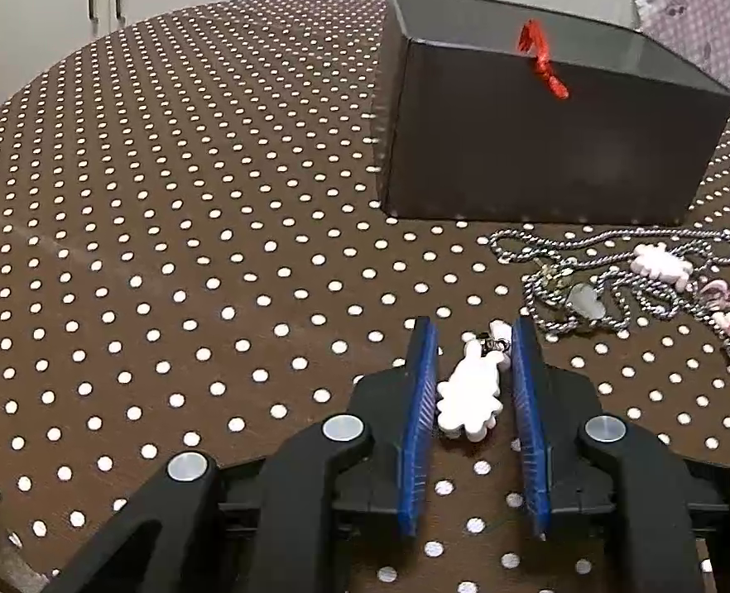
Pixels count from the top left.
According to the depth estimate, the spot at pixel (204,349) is 13.7 cm from the camera.
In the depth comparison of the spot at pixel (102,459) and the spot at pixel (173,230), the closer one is the spot at pixel (102,459).
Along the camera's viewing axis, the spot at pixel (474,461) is 11.9 cm out.
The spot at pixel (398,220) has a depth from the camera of 18.6 cm.
